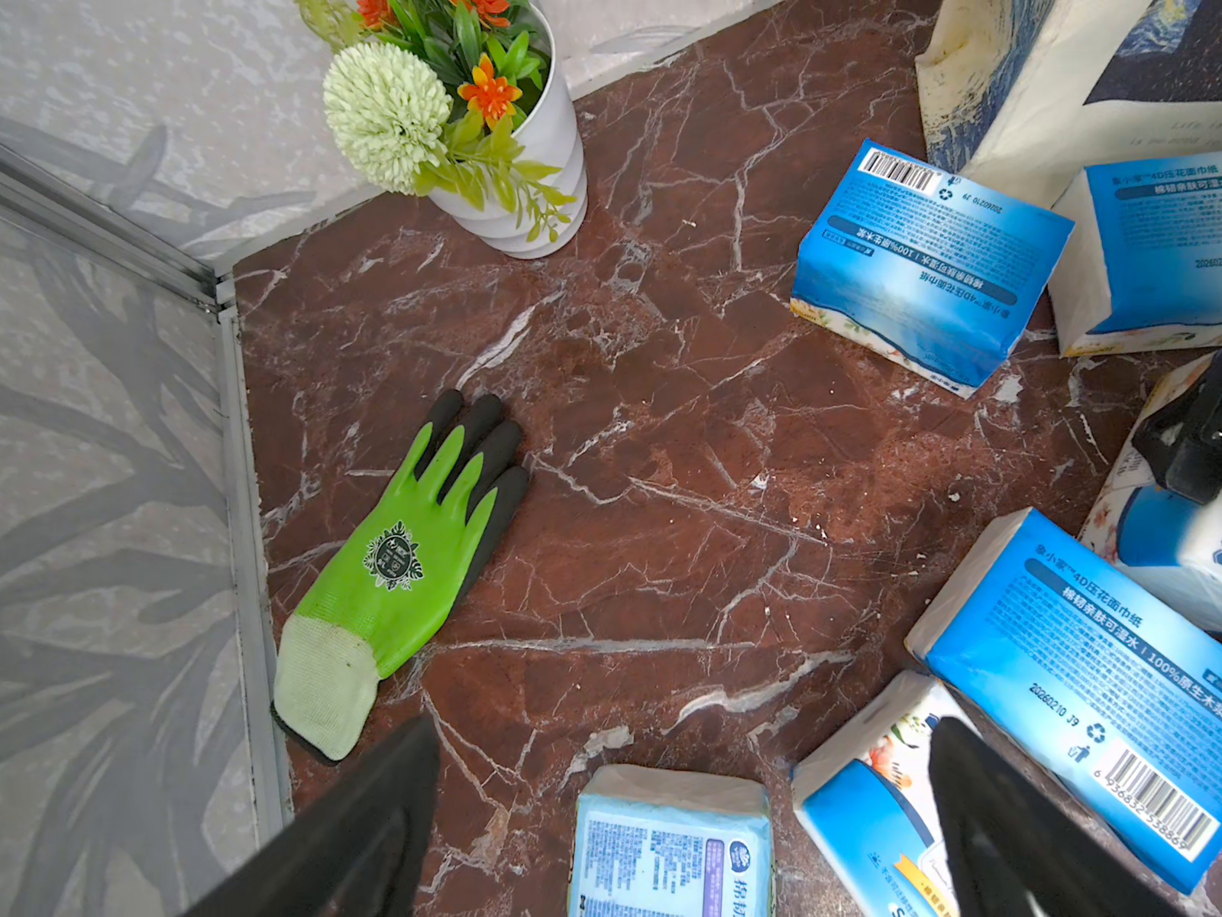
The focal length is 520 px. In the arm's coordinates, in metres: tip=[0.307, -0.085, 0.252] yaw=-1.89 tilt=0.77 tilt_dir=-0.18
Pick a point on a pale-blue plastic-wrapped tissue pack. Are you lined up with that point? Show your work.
Pale-blue plastic-wrapped tissue pack: at (673, 835)
Where the gripper would land, going straight down: (740, 658)
Error right in the image ≈ -0.035 m
Error up in the image ≈ -0.074 m
Image right, in the arm's axes = (cos(yaw), sin(yaw)) = (cos(-1.89), sin(-1.89)) = (-0.314, -0.949)
Image up, in the arm's axes = (-sin(yaw), cos(yaw)) = (0.949, -0.314)
Move = error right × image right + error up × image up = -0.035 × (-0.314, -0.949) + (-0.074) × (0.949, -0.314) = (-0.059, 0.056) m
Goal = tip + move = (0.307, -0.085) + (-0.059, 0.056) = (0.248, -0.029) m
Length of the move = √((-0.059)² + 0.056²) = 0.081 m
Lined up (within 0.02 m)? 0.081 ≥ 0.02, so no
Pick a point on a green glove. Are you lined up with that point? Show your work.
Green glove: at (378, 603)
Where the gripper would land, going straight down: (740, 658)
Error right in the image ≈ -0.247 m
Error up in the image ≈ 0.034 m
Image right, in the arm's axes = (cos(yaw), sin(yaw)) = (cos(-1.89), sin(-1.89)) = (-0.314, -0.949)
Image up, in the arm's axes = (-sin(yaw), cos(yaw)) = (0.949, -0.314)
Move = error right × image right + error up × image up = -0.247 × (-0.314, -0.949) + 0.034 × (0.949, -0.314) = (0.110, 0.224) m
Goal = tip + move = (0.307, -0.085) + (0.110, 0.224) = (0.417, 0.139) m
Length of the move = √(0.110² + 0.224²) = 0.250 m
Lined up (within 0.02 m)? 0.250 ≥ 0.02, so no
